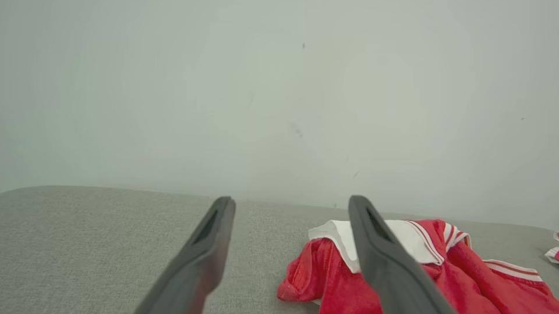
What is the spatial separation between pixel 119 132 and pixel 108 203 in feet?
0.848

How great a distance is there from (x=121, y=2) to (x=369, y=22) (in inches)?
18.20

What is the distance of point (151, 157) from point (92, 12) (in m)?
0.280

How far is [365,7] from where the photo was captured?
0.571 m

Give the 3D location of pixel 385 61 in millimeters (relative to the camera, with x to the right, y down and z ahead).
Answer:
(222, -201, 608)

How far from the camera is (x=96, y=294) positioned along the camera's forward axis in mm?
230

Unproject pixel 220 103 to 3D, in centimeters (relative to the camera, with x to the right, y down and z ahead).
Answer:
(-11.9, -10.8, 59.4)

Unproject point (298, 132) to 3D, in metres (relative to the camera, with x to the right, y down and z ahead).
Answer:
(0.042, -0.054, 0.632)

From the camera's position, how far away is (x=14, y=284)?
0.228 meters

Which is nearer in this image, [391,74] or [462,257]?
[462,257]

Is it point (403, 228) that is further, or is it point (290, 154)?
point (290, 154)

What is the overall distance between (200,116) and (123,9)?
0.225 metres

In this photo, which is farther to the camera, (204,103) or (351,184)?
(351,184)

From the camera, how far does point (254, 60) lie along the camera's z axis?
576 mm

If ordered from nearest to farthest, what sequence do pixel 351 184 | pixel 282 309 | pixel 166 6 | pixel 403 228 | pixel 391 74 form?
1. pixel 282 309
2. pixel 403 228
3. pixel 166 6
4. pixel 391 74
5. pixel 351 184

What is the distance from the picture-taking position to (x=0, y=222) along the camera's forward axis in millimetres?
308

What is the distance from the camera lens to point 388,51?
0.602 metres

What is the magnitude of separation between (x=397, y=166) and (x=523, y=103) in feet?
1.128

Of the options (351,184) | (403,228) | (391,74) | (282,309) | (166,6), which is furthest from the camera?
(351,184)

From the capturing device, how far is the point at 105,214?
0.345m

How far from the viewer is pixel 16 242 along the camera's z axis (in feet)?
0.913

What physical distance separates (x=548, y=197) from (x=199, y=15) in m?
1.041

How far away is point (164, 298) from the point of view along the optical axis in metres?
0.063
